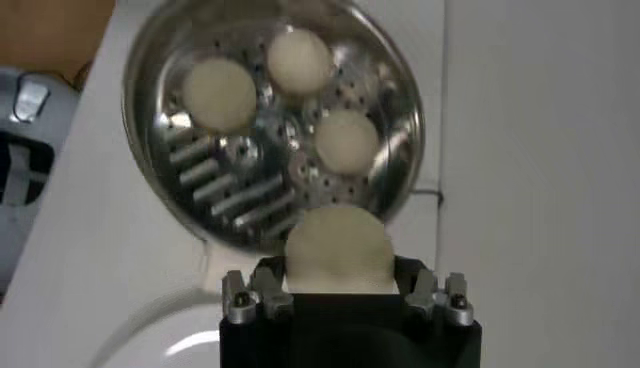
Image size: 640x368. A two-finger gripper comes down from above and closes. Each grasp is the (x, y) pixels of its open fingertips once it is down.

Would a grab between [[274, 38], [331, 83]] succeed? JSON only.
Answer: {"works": true}

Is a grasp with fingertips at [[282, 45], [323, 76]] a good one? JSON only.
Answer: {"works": false, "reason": "too_narrow"}

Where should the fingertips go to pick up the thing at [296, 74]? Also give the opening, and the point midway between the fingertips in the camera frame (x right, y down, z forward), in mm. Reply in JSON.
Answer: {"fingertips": [[263, 48], [332, 83]], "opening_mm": 90, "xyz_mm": [-30, -142, 389]}

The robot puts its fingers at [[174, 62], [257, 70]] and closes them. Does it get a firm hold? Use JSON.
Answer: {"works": false, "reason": "slips"}

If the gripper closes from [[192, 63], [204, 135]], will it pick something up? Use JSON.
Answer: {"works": false, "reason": "blocked"}

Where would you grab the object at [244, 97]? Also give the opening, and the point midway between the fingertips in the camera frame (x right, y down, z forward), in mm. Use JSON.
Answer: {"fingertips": [[174, 96], [260, 104]], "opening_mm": 90, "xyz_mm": [-114, -92, 356]}

